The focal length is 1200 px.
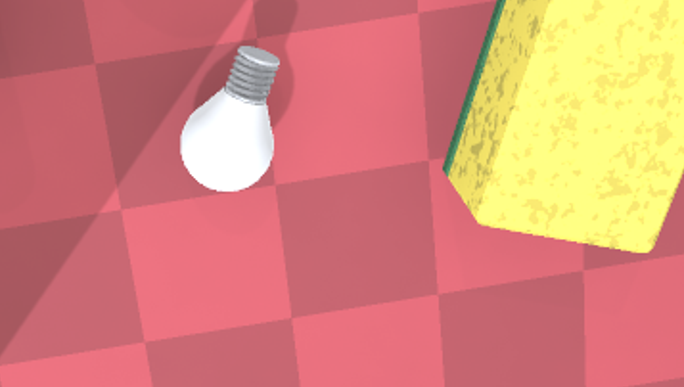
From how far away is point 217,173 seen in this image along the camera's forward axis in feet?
1.199

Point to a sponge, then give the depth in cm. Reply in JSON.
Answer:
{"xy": [594, 83], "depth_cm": 36.3}

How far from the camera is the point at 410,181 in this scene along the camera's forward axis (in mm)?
412

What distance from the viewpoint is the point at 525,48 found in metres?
0.362

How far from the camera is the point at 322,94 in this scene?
0.392 m

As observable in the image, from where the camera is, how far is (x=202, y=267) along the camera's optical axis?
16.16 inches

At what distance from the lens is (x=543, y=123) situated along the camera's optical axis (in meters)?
0.366

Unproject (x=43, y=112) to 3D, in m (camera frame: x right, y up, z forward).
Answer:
(-0.096, 0.026, 0.375)

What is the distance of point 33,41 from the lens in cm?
36.5

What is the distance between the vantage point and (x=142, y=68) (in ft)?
1.232

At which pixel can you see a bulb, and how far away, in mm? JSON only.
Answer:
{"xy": [232, 127], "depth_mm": 363}
